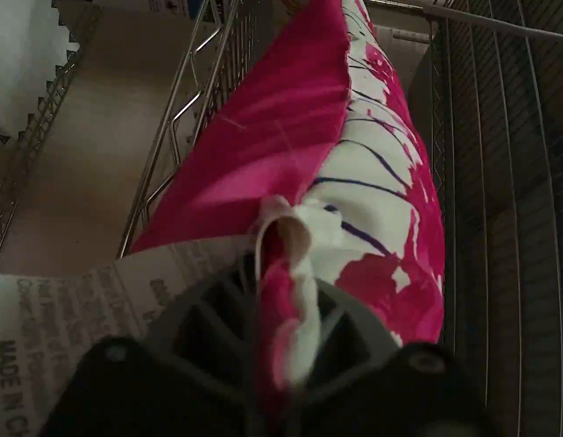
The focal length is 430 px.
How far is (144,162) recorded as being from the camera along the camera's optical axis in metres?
0.813

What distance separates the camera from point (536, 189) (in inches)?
19.24

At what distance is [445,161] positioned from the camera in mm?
763

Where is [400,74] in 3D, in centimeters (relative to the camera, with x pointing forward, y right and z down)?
(102.4, 29.7, -35.0)

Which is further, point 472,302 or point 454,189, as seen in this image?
point 454,189

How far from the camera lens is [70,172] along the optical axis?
79.6 cm

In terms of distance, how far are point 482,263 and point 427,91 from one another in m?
0.456

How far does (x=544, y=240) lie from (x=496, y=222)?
11.5cm

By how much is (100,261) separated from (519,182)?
672 millimetres

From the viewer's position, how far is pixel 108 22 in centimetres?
90.1

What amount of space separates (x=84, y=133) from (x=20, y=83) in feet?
0.875

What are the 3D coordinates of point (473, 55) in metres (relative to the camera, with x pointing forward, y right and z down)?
(0.687, 0.330, -0.270)

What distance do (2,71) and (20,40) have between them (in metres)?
0.053

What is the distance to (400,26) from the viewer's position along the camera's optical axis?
1058 mm

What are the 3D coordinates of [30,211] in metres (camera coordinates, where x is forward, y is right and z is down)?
(0.769, -0.470, -0.004)

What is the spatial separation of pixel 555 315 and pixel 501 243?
0.475 feet

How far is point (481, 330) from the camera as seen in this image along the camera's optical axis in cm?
57.0

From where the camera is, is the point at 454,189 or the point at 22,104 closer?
the point at 22,104

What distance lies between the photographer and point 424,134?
0.873 meters

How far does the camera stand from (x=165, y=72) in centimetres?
87.3
